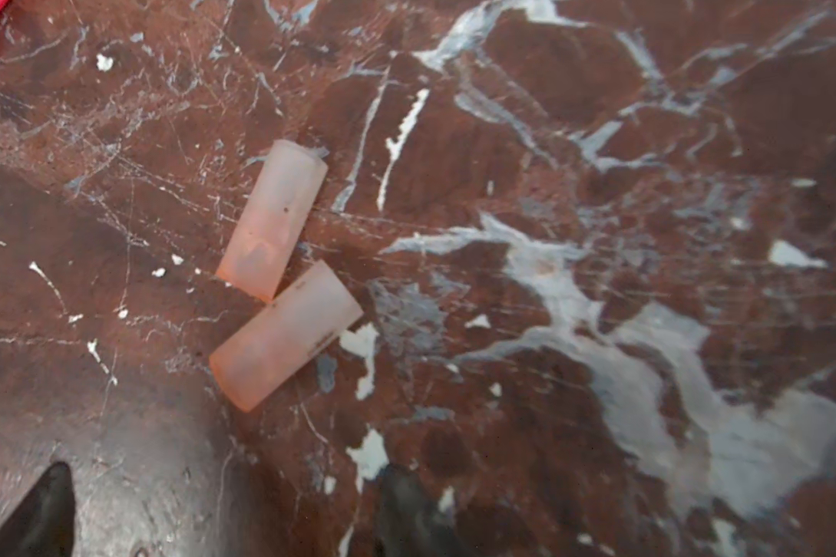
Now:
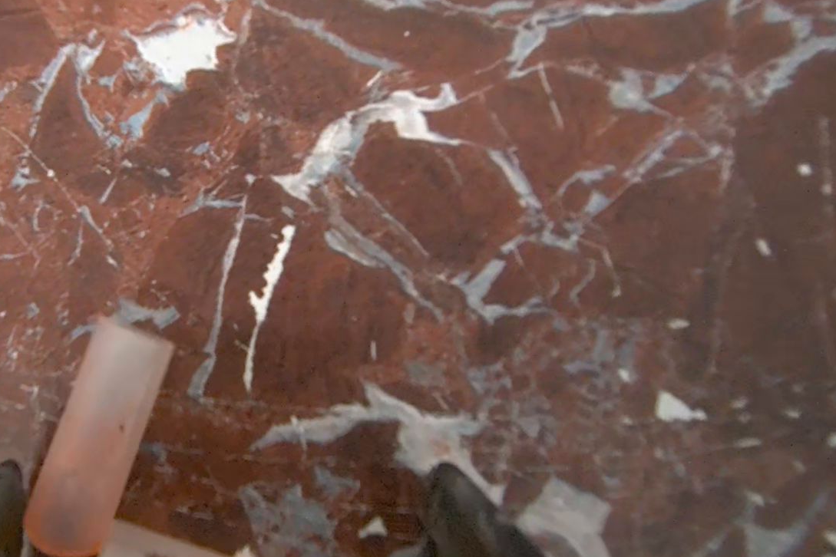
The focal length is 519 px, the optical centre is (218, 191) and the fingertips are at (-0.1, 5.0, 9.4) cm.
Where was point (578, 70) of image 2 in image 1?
out of view
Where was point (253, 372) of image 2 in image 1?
[385, 197]
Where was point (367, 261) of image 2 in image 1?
[490, 118]
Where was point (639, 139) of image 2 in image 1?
[778, 20]
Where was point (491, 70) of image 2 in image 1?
out of view
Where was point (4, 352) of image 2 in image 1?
[197, 172]
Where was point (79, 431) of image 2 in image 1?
[258, 212]
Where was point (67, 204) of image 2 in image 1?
[248, 71]
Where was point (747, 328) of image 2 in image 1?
out of view
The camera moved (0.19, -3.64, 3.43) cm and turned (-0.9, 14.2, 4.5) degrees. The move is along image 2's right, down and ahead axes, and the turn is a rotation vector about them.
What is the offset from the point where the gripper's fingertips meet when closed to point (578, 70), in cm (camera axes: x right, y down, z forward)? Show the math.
Match in image 1: out of view, so can't triangulate
Estimated depth ≈ 11.2 cm
Right of the camera = (x − centre x) × depth ÷ focal length = (578 − 218) × 11.2 ÷ 519 = 7.8 cm
Down from the camera = (y − centre y) × depth ÷ focal length = (70 − 191) × 11.2 ÷ 519 = -2.6 cm
Offset = (right, down, depth) − fingertips = (7.8, -2.6, 11.2) − (-0.1, 5.0, 9.4) = (7.9, -7.6, 1.8) cm
Between the fingers? no
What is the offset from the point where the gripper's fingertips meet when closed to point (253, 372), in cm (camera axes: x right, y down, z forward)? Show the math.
Match in image 1: (385, 197)
Lens distortion: small
With the camera's turn undone = (385, 197) rotated by (0.9, -14.2, -4.5) degrees = (251, 181)
Shift in y = 181 − 372 = -191 px
Pixels from centre = 181 − 191 = -10 px
Depth = (focal length × move down − pixels from centre × move ahead) ÷ shift = (519 × (-3.64) − (-10) × 3.43) ÷ (-191) = (-1889.16 − (-34.3)) ÷ (-191) = -1854.86 ÷ (-191) = 9.7 cm
Right of the camera ≈ 0.7 cm
Down from the camera ≈ 3.2 cm
Offset = (right, down, depth) − fingertips = (0.7, 3.2, 9.7) − (-0.1, 5.0, 9.4) = (0.8, -1.8, 0.3) cm
Between the fingers? maybe
